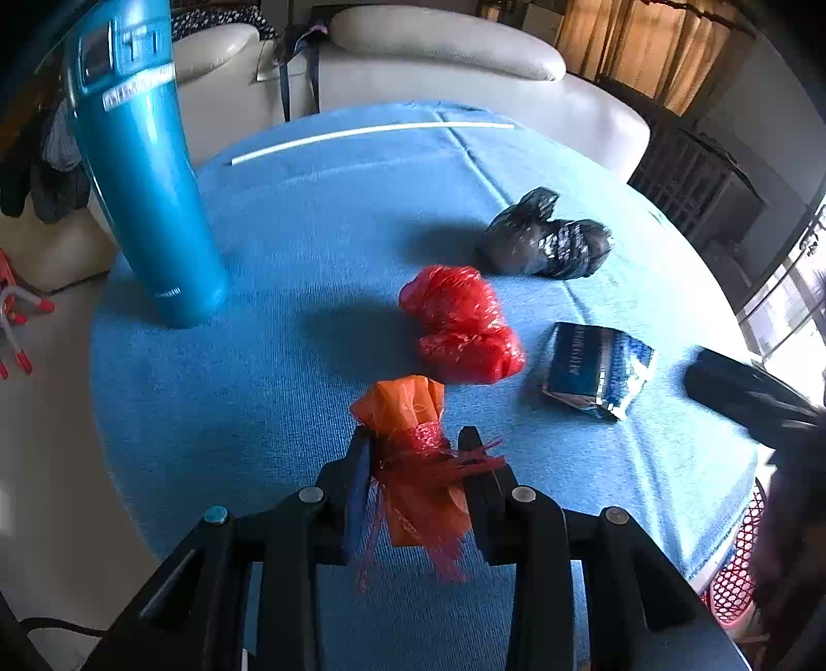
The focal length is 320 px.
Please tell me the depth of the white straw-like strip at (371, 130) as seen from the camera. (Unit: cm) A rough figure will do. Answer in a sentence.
The camera sees the white straw-like strip at (371, 130) at a depth of 39 centimeters.
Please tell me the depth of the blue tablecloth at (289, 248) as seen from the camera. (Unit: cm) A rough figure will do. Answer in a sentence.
The camera sees the blue tablecloth at (289, 248) at a depth of 23 centimeters.
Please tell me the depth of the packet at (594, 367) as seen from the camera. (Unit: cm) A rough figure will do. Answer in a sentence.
The camera sees the packet at (594, 367) at a depth of 17 centimeters.
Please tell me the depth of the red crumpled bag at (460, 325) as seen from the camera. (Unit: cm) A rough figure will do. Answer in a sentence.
The camera sees the red crumpled bag at (460, 325) at a depth of 16 centimeters.
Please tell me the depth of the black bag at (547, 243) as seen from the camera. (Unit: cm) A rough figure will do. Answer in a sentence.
The camera sees the black bag at (547, 243) at a depth of 21 centimeters.
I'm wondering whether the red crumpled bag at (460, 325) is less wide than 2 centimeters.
no
